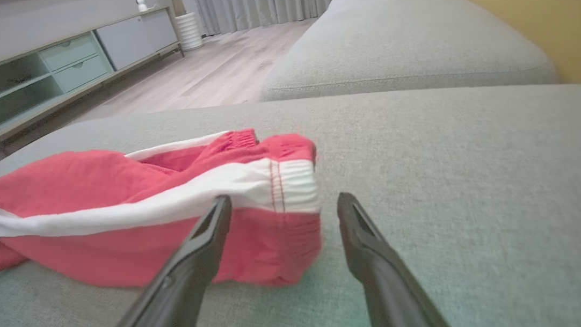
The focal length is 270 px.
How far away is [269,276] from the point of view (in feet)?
0.433

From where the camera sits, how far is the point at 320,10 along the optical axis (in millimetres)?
3295

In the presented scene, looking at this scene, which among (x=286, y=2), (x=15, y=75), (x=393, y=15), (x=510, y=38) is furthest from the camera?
(x=286, y=2)

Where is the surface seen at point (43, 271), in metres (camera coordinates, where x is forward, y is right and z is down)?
(0.186, -0.192, 0.083)

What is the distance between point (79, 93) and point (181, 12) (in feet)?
5.716

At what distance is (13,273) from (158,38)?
288.0cm

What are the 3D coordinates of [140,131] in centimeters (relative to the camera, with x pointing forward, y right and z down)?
(37.7, -21.7, -4.6)

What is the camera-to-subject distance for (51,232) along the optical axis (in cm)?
15.2

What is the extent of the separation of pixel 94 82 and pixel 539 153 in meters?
2.482

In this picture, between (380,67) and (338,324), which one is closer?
(338,324)

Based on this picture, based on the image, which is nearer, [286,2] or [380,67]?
[380,67]

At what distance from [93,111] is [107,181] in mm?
2203

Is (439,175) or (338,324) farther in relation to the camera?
(439,175)

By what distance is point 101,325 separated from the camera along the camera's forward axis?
0.476 ft

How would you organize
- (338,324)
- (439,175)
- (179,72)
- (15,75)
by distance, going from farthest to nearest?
(179,72) > (15,75) > (439,175) > (338,324)

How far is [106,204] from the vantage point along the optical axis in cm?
17.3

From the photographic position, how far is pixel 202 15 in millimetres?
3706

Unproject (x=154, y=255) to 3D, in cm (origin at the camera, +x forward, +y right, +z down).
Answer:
(14.5, -7.8, 5.3)

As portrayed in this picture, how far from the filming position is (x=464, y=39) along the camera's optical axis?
0.511m

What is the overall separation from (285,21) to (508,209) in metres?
3.795

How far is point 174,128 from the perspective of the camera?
355mm

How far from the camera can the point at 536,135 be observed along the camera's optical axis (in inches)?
8.39

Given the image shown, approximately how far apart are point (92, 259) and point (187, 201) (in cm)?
10.2
